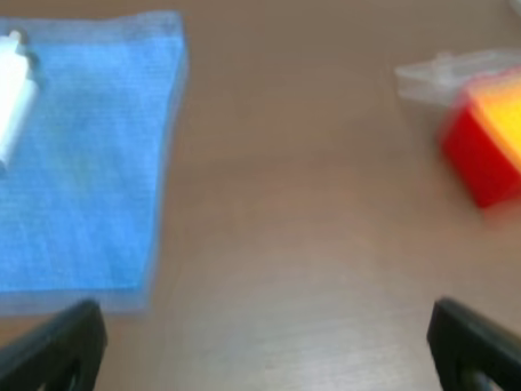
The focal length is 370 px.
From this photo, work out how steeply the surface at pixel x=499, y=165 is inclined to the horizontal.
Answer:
~88°.
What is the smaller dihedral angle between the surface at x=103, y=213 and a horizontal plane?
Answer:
~1°.
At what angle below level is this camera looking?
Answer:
~59°.
